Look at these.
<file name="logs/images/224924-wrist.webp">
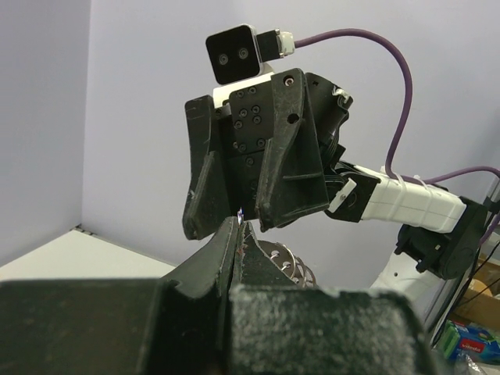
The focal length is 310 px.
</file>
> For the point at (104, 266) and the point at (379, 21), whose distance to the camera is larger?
The point at (104, 266).
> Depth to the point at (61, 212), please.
34.6 inches.
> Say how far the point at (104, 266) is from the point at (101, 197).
9.3 inches.
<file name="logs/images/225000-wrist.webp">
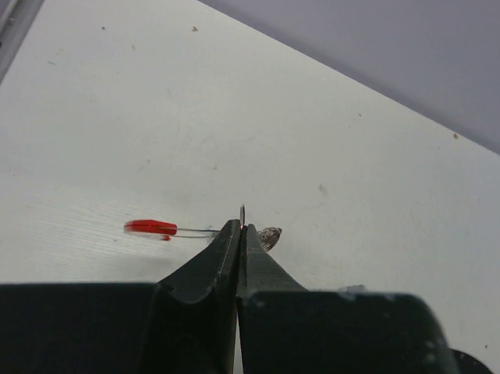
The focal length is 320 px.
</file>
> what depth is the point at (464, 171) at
28.8 inches.
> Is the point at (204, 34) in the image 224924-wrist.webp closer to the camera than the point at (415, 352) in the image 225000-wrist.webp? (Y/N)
N.
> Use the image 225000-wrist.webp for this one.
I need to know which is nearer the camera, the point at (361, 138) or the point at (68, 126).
The point at (68, 126).
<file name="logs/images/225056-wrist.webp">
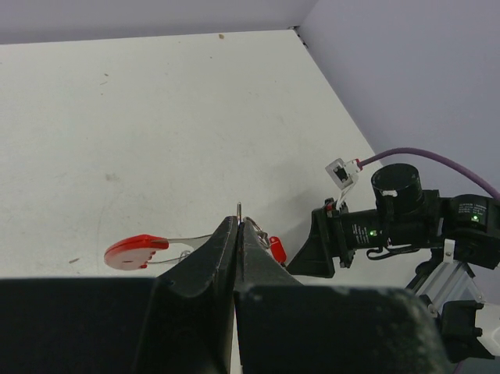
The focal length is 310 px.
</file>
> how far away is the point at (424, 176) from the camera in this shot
30.8 inches.
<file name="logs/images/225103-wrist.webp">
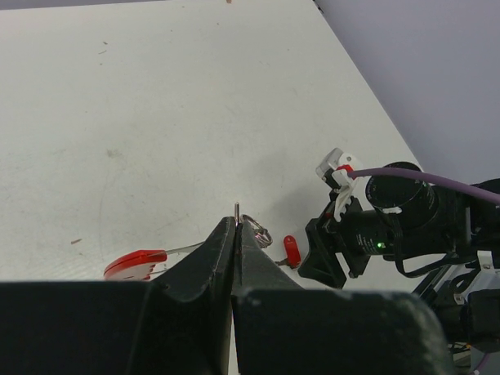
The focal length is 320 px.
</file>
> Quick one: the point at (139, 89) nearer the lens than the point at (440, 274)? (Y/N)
Y.
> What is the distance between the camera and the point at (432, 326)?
1.3 inches.
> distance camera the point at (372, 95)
30.5 inches.
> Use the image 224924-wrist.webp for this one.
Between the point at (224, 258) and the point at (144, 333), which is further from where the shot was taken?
The point at (224, 258).
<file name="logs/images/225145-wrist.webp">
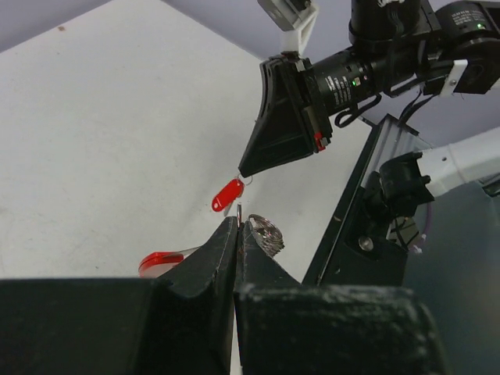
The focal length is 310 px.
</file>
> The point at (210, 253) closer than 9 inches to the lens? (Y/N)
Y.
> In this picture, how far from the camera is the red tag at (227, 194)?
14.2 inches.
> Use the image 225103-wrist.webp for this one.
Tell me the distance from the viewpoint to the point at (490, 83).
25.5 inches.
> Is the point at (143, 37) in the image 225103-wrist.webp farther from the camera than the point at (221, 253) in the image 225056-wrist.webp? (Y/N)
Y.
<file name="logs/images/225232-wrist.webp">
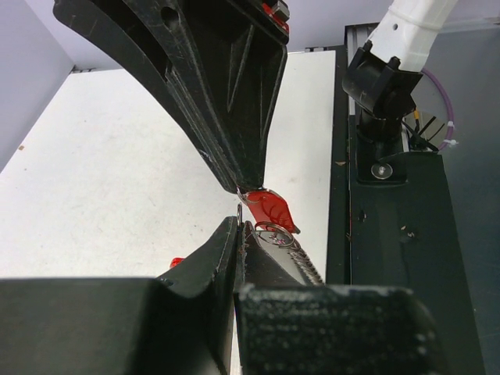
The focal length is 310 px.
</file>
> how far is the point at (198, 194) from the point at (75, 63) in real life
26.2 inches.
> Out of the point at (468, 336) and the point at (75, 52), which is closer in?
The point at (468, 336).
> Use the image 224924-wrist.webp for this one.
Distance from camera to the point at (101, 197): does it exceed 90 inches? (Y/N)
N.
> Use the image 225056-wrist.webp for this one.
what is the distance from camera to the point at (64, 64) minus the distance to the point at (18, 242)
4.7 inches.
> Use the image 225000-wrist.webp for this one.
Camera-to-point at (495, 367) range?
24.1 inches.
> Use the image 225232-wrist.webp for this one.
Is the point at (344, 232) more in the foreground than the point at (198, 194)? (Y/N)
Y.
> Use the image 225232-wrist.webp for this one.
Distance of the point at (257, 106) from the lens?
6.1 inches.
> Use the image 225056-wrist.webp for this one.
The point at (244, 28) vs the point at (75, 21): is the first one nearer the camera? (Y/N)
N.
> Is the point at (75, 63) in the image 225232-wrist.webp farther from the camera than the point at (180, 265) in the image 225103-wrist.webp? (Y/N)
Y.
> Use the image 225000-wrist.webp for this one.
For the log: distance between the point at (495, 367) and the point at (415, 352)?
32.4 inches.
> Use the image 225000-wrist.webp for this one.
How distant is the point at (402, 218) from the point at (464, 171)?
10.1 inches.
